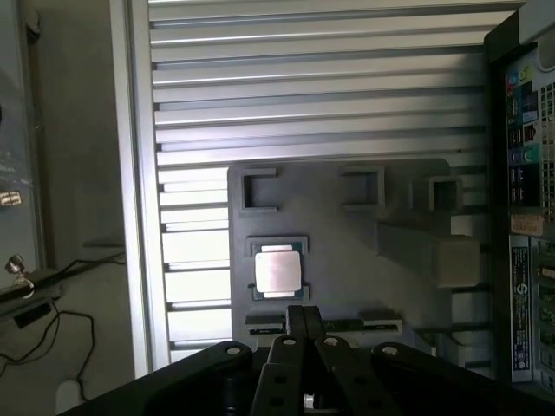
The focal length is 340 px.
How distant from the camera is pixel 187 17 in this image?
12.95 inches

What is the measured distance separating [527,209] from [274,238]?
0.22 m

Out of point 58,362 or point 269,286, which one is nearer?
point 269,286

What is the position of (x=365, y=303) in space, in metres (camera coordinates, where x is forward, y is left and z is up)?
(0.331, -0.086, -0.089)

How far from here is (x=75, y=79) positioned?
3.697ft

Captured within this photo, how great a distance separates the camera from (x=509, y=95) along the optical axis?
0.999 ft

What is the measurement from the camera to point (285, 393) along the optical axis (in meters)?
0.08

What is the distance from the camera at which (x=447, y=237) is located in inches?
7.62

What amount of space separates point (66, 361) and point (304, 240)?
1.23 m

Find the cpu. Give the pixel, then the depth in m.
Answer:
(277, 272), 0.313 m

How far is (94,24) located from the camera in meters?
1.12

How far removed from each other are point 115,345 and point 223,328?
3.324 feet

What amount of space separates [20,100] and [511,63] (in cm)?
124.0

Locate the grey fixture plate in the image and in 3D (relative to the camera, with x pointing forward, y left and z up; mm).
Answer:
(347, 233), at (328, -68, -21)

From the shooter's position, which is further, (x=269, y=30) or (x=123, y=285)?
(x=123, y=285)

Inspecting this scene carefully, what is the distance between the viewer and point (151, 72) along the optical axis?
32.9cm

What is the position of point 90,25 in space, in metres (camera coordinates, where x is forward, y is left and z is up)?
(1.123, 0.621, 0.621)

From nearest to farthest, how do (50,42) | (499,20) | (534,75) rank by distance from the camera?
(534,75) < (499,20) < (50,42)

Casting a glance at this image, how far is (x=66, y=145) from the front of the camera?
112.7cm
